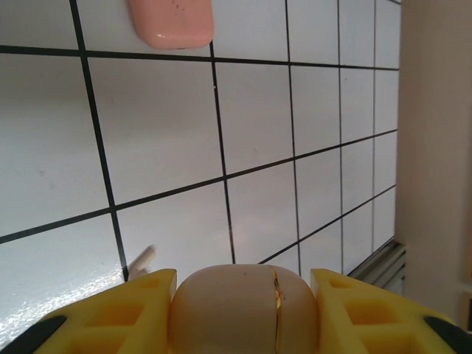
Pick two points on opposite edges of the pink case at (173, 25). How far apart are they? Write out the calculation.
Physical size ≈ 5.7 cm
Endpoints: (133, 25), (214, 25)
Size in the image = 214 - 133 = 81 px
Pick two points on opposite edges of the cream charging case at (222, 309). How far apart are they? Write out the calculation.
Physical size ≈ 3.8 cm
Endpoints: (170, 309), (316, 309)
Size in the image = 316 - 170 = 146 px
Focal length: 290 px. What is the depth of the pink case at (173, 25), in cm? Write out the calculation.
Depth = focal length × physical size / size in the image = 290 × 5.7 / 81 = 20.4 cm
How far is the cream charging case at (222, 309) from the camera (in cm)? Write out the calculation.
Depth = focal length × physical size / size in the image = 290 × 3.8 / 146 = 7.5 cm
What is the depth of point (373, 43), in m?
0.417
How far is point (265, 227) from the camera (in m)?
0.305
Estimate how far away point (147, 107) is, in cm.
20.8
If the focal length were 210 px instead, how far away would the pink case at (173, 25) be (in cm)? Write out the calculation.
Depth = focal length × physical size / size in the image = 210 × 5.7 / 81 = 14.8 cm
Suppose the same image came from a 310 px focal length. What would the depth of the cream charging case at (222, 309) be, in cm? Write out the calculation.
Depth = focal length × physical size / size in the image = 310 × 3.8 / 146 = 8.1 cm
